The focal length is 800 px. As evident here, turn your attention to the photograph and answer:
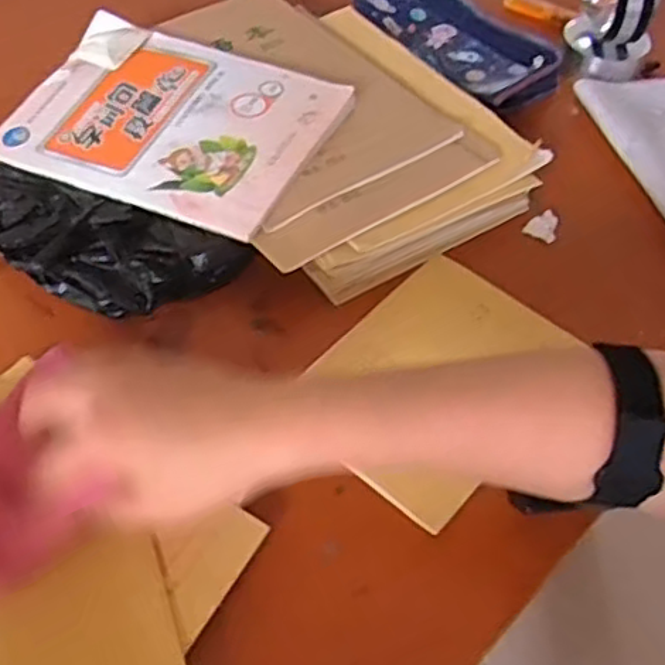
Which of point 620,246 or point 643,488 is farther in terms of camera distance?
point 620,246

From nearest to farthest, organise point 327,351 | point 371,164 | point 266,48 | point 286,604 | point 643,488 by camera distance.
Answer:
point 643,488, point 286,604, point 327,351, point 371,164, point 266,48

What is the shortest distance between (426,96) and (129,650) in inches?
17.87

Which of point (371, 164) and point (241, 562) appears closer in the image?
point (241, 562)

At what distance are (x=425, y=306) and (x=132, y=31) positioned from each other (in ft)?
1.09

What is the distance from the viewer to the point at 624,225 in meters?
0.59

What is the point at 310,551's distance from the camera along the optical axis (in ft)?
1.41

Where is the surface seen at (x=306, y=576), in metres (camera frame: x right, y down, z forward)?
(-0.014, 0.126, 0.420)

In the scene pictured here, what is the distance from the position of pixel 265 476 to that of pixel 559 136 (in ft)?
1.37

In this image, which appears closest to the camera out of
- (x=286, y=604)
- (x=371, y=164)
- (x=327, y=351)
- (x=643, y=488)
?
(x=643, y=488)

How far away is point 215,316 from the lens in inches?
20.76

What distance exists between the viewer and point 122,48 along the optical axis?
2.047 feet

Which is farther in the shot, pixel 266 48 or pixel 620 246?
pixel 266 48

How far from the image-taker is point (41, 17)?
2.380 feet

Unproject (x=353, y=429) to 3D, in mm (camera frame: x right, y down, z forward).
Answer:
(9, 44, 365)

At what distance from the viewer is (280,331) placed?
1.713 feet

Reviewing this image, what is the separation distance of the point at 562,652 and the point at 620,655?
7.1cm

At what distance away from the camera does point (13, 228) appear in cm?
53.3

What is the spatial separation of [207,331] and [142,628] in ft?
0.64

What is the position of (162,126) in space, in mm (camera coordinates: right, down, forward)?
(-127, -153, 582)

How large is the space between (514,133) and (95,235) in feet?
1.04

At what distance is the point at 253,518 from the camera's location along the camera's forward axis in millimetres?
429

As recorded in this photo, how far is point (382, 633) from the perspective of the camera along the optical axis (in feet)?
1.37
